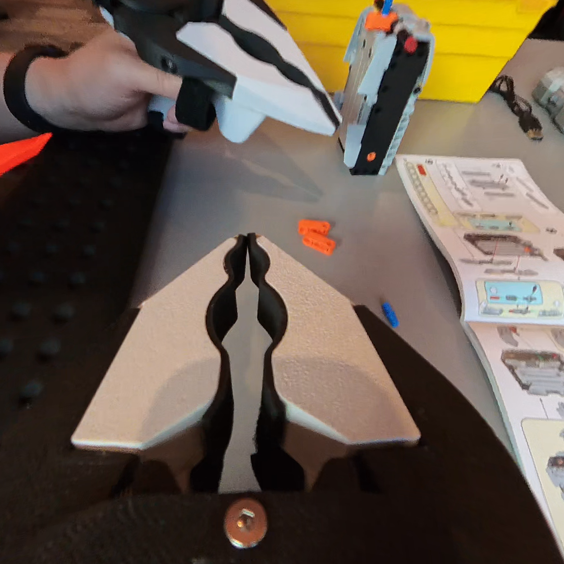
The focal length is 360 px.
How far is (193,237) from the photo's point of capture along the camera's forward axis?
0.854 feet

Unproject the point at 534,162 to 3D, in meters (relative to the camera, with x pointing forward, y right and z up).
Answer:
(0.376, 0.244, 0.119)

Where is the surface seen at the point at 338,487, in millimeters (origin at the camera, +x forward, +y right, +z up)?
(59, 8, -32)

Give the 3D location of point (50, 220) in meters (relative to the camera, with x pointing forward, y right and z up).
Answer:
(0.225, -0.154, 0.041)

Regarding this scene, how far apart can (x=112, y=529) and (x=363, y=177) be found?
32.1 cm

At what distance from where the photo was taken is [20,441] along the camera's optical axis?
6.1 centimetres

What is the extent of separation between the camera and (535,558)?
5.5 cm

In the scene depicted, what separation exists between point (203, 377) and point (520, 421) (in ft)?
0.665

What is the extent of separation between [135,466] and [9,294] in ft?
0.606

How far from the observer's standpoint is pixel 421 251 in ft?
0.932

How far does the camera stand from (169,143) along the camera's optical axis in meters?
0.307

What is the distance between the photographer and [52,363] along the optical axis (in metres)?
0.174

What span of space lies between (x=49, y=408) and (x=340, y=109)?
325mm

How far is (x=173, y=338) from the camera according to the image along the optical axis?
0.278 ft

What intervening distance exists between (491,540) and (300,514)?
0.090 ft

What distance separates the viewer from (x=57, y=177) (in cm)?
24.8

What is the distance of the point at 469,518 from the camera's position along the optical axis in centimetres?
5.8
